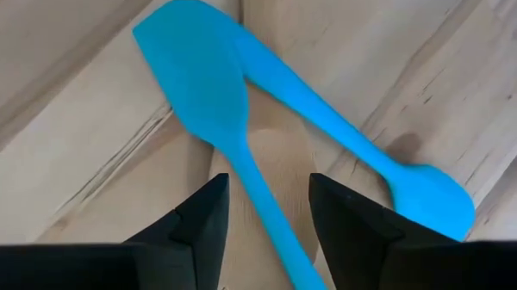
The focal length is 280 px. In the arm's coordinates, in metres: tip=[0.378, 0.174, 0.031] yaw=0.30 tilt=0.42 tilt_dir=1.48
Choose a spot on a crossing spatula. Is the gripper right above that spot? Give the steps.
Crossing spatula: at (354, 143)
Going straight down, the gripper lands at: (262, 176)
Error right in the image ~ 0.050 m
Error up in the image ~ 0.016 m
Image right, in the arm's axes = (cos(yaw), sin(yaw)) = (cos(0.30), sin(0.30)) = (0.955, 0.296)
Image up, in the arm's axes = (-sin(yaw), cos(yaw)) = (-0.296, 0.955)
Move = error right * image right + error up * image up = 0.050 * (0.955, 0.296) + 0.016 * (-0.296, 0.955) = (0.043, 0.030) m
Goal = tip + move = (0.378, 0.174) + (0.043, 0.030) = (0.421, 0.204) m
Length of the move = sqrt(0.043**2 + 0.030**2) = 0.052 m
Lined up (within 0.02 m)? 0.052 >= 0.02, so no
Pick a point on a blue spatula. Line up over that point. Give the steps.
Blue spatula: at (216, 110)
Going straight down, the gripper lands at: (262, 176)
Error right in the image ~ -0.021 m
Error up in the image ~ 0.030 m
Image right, in the arm's axes = (cos(yaw), sin(yaw)) = (cos(0.30), sin(0.30)) = (0.955, 0.296)
Image up, in the arm's axes = (-sin(yaw), cos(yaw)) = (-0.296, 0.955)
Move = error right * image right + error up * image up = -0.021 * (0.955, 0.296) + 0.030 * (-0.296, 0.955) = (-0.029, 0.022) m
Goal = tip + move = (0.378, 0.174) + (-0.029, 0.022) = (0.349, 0.196) m
Length of the move = sqrt((-0.029)**2 + 0.022**2) = 0.036 m
Lined up before moving (within 0.02 m)? 0.036 >= 0.02, so no
